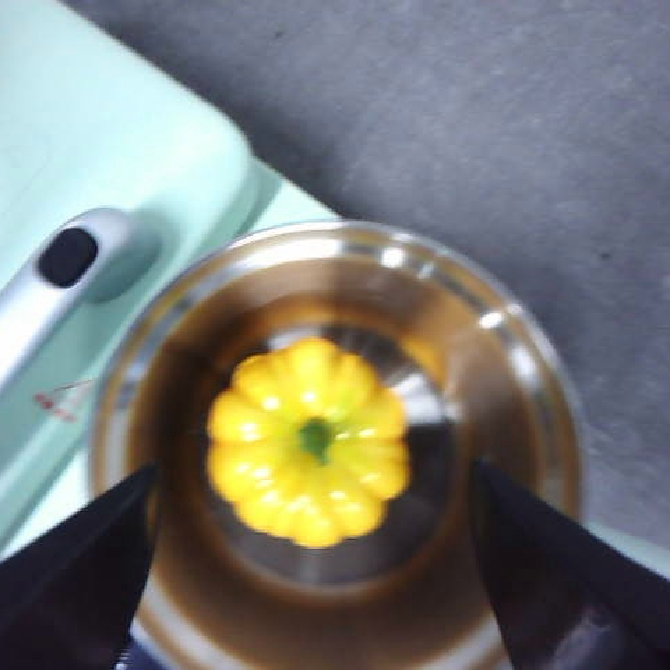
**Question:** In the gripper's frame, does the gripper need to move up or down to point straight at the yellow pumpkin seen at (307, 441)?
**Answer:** down

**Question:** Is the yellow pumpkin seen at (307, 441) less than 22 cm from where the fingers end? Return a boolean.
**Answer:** true

